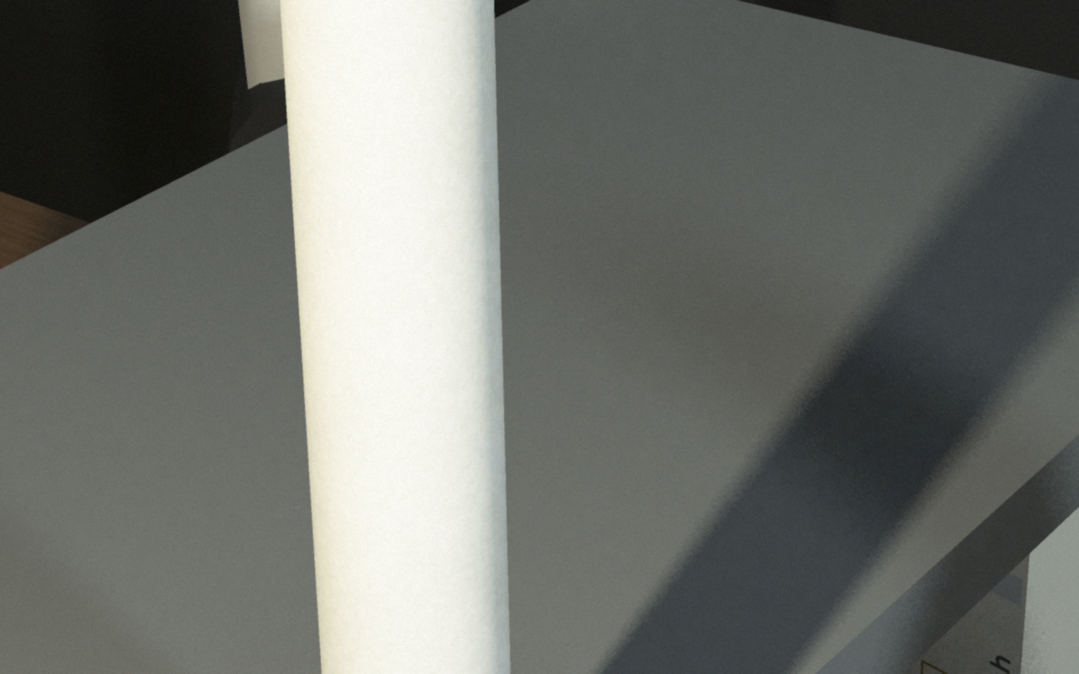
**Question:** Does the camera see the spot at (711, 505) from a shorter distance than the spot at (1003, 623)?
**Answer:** yes

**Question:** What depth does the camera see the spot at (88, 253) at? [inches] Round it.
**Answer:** 20

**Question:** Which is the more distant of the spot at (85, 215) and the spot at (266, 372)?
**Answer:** spot at (85, 215)

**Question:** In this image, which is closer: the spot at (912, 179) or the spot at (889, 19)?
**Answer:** spot at (912, 179)

